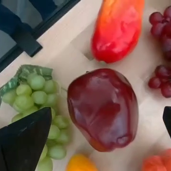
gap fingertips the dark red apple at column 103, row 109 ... 4.3 cm
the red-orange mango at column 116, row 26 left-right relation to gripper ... right
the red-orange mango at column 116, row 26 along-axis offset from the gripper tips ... 10.1 cm
